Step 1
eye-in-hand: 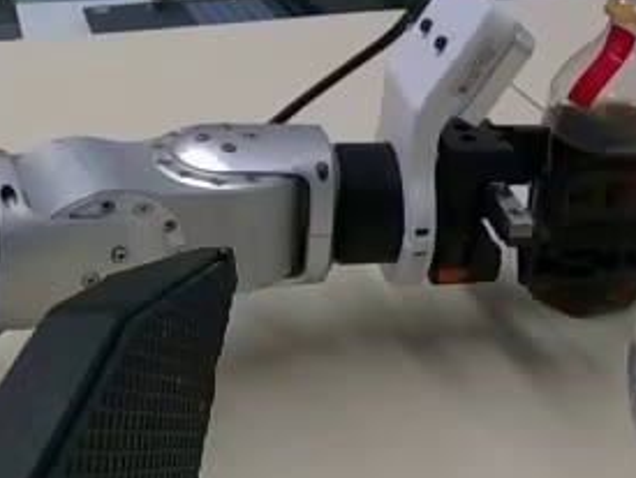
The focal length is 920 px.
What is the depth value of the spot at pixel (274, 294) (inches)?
About 16.2 in from the camera.
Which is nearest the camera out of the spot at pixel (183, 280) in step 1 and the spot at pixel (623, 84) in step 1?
Should be the spot at pixel (183, 280) in step 1.
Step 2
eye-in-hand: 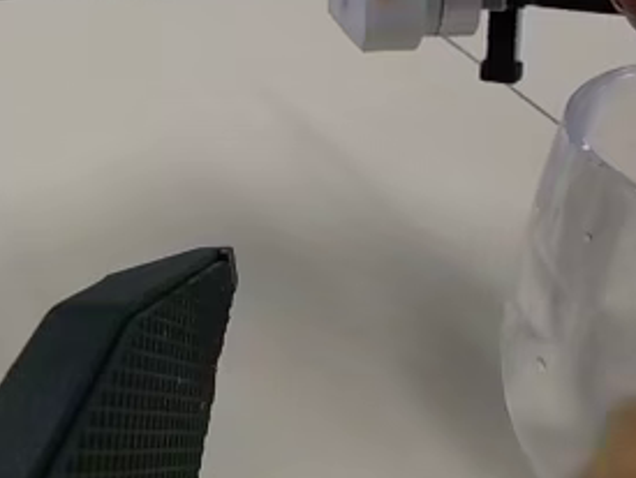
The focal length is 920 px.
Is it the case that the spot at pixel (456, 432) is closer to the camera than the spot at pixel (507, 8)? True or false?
False
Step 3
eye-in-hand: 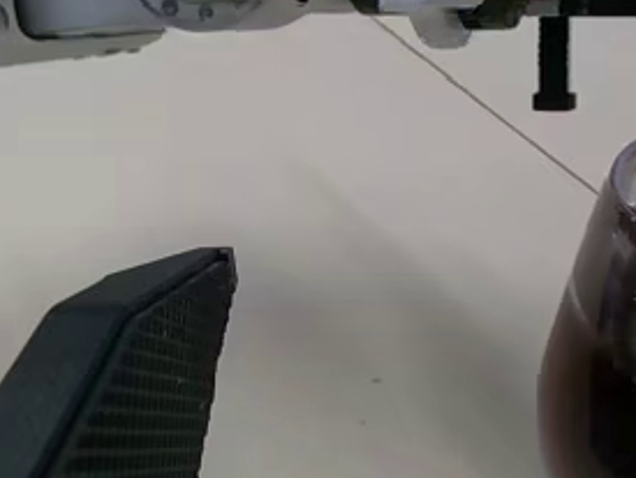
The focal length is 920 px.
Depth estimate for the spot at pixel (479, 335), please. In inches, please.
Depth: 14.9 in.
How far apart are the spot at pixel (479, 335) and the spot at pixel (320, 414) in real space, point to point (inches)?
Roughly 3.1 in in a straight line.
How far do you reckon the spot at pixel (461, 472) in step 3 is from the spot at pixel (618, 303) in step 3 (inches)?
Roughly 6.6 in.
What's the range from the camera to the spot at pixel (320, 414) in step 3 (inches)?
Approximately 13.7 in.
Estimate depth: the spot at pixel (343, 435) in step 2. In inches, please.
Close to 12.9 in.
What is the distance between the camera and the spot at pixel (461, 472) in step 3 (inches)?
The camera is 12.7 in from the spot at pixel (461, 472) in step 3.
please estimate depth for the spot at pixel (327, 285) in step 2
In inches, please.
That's 15.3 in.
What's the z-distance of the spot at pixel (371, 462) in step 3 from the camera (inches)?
13.0 in, roughly.
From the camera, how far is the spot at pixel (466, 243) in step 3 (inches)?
Looks like 17.0 in.
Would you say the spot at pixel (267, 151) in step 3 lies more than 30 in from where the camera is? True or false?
False
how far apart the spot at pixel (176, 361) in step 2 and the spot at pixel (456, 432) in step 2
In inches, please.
10.0 in or so.
